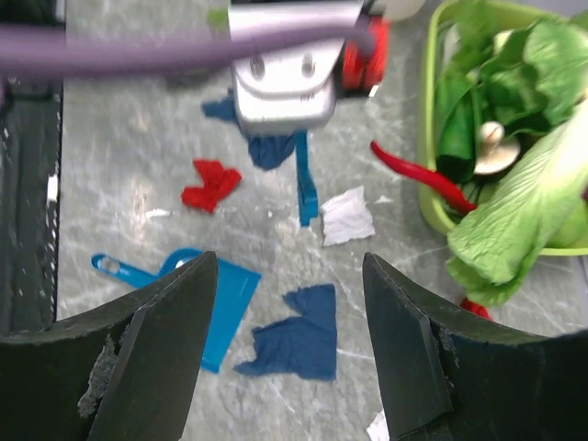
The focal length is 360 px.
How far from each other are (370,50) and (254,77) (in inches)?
1.79

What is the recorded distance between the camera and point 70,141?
0.453 metres

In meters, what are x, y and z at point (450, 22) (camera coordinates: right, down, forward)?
(0.210, -0.274, 0.500)

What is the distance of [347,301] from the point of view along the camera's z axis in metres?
0.473

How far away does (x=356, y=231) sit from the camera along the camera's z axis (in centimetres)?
48.9

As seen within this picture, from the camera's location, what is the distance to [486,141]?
0.441 metres

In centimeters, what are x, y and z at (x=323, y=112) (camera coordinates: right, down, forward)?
(1.0, -4.4, 14.9)

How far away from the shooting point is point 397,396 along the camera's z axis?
96 millimetres

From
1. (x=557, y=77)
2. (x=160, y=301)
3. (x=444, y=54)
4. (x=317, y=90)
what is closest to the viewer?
(x=160, y=301)

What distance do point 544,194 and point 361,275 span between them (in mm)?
229

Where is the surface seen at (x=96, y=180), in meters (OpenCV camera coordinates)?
(-0.255, -0.047, 0.449)

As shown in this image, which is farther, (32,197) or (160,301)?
(32,197)

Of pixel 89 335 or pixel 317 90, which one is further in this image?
pixel 317 90

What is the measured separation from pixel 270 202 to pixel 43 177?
0.279 m

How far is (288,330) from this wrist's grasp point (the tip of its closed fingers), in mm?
323

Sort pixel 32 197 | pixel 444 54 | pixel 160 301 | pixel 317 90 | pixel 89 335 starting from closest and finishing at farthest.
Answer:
pixel 89 335
pixel 160 301
pixel 317 90
pixel 32 197
pixel 444 54

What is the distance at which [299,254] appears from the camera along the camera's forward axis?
474mm

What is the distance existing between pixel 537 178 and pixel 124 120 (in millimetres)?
501

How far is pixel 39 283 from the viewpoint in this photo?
0.414m

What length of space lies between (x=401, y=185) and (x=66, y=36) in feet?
1.643

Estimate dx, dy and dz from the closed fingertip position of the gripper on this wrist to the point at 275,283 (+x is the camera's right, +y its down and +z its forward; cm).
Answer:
(-2.7, 6.4, 31.2)

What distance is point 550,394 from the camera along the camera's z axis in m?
0.041

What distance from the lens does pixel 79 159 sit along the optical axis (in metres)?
0.450

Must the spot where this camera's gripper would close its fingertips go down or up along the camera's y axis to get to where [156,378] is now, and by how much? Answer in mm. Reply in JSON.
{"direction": "down", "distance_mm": 22}

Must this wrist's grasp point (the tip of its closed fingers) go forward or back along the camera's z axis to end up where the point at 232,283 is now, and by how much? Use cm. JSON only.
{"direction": "forward", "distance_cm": 30.0}

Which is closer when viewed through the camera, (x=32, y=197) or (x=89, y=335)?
(x=89, y=335)

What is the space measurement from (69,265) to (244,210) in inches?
8.56
